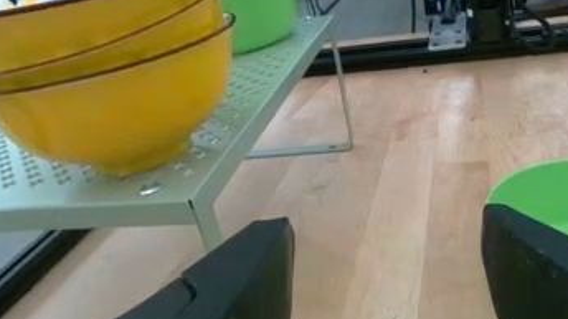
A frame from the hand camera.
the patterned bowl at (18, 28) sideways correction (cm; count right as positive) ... -11.8
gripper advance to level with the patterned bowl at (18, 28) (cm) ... 8.6
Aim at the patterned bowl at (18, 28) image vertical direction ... up
